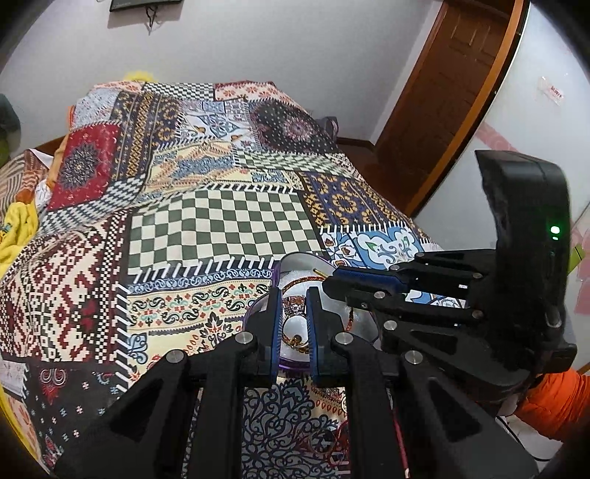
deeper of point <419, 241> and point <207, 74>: point <207, 74>
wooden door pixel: <443, 92>
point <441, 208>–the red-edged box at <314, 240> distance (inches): Red-edged box not found
